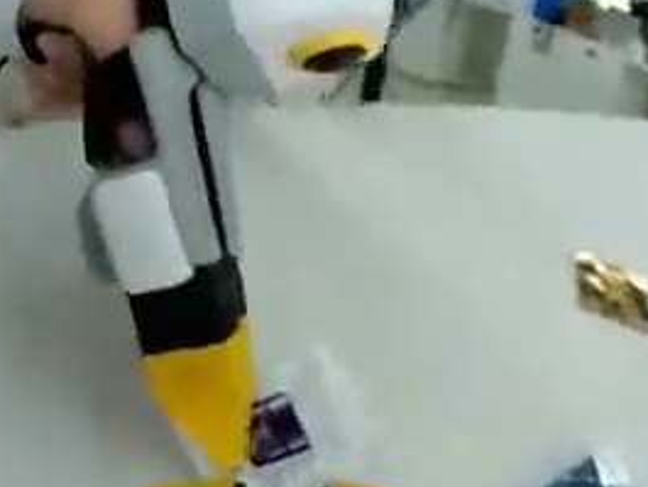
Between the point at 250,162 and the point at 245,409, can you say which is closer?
the point at 245,409

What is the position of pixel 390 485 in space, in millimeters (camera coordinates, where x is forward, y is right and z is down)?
(174, 25, 88)

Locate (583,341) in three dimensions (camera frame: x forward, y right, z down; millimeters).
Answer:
(262, 146, 54)

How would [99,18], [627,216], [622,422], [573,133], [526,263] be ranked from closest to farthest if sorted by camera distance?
[99,18]
[622,422]
[526,263]
[627,216]
[573,133]

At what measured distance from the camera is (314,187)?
36.4 cm

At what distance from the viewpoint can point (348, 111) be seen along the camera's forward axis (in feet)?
1.717

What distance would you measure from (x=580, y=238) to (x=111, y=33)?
358 millimetres

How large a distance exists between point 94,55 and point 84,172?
9.07 inches

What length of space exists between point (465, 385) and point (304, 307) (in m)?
0.086

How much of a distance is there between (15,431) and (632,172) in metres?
0.637

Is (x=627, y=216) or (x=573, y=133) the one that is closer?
(x=627, y=216)

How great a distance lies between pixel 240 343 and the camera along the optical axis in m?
0.139

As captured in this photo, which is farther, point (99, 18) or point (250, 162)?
point (250, 162)

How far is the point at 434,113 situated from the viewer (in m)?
0.565

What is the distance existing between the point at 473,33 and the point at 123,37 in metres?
3.357

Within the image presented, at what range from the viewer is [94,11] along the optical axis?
124 millimetres

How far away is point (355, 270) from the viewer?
28.6 cm

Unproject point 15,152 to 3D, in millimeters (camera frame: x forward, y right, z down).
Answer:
(347, -239, -71)

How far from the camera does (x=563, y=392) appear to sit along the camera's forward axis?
22.6cm

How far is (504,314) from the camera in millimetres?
271

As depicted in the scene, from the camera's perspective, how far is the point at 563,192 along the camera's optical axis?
438 mm

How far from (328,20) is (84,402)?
163mm

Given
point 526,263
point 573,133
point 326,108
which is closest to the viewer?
point 526,263
